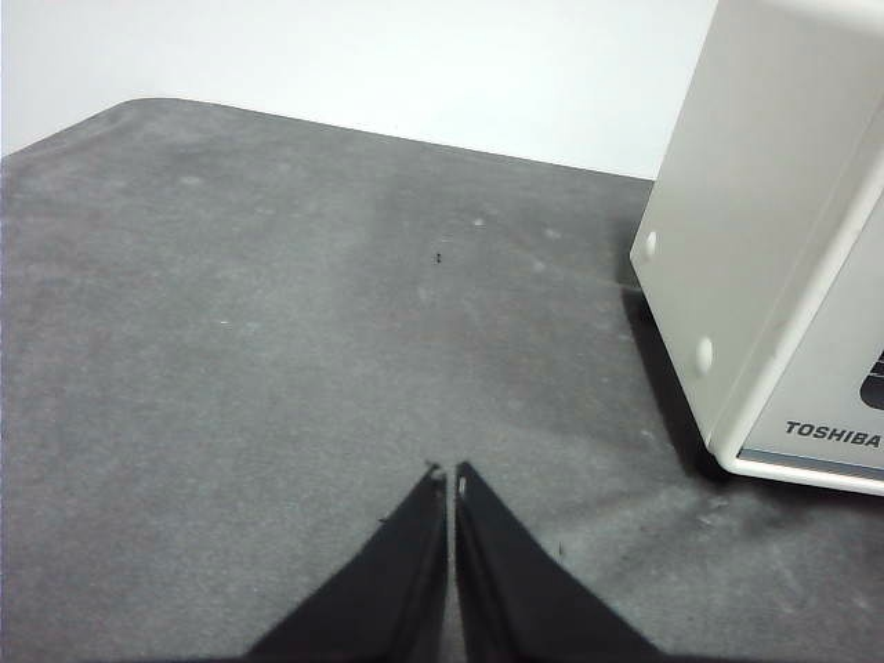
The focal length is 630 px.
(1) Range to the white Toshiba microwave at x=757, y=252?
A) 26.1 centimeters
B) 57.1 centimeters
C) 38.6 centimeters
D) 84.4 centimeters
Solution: A) 26.1 centimeters
